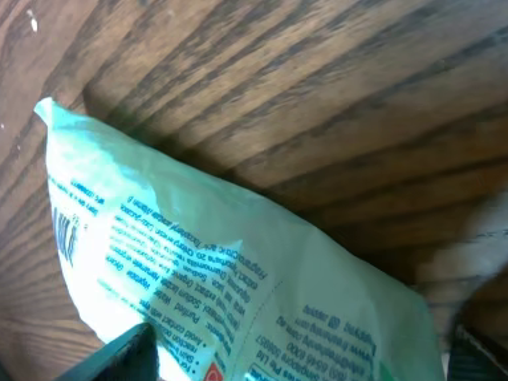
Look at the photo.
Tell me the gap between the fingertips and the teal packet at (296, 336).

0.9 cm

